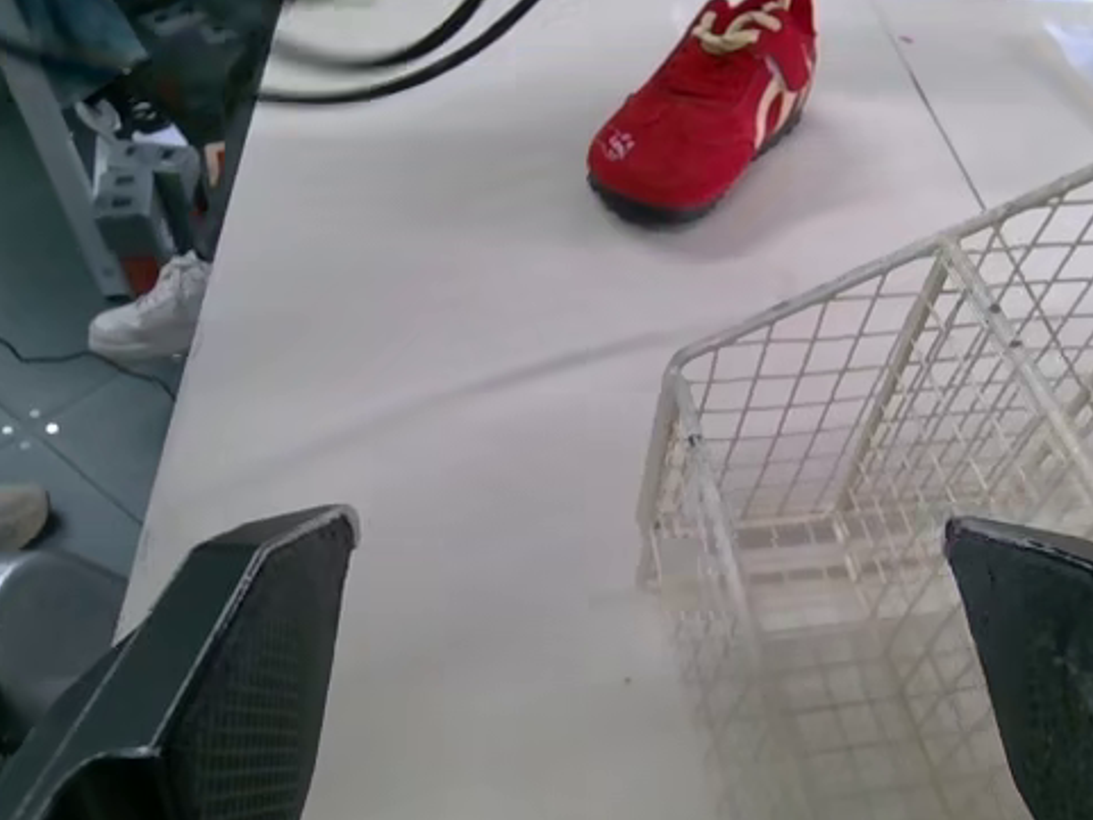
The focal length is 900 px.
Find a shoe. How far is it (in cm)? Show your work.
Pixel: (728, 94)
Opposite edges: (664, 61), (768, 149)
Apparent span = sqrt((768 - 664)^2 + (149 - 61)^2) = 136 px
Real span: about 6.7 cm
Depth = focal length * real span / apparent span = 900 * 6.7 / 136 = 44.3 cm
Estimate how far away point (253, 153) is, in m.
0.446
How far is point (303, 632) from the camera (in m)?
0.083
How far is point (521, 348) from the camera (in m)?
0.365
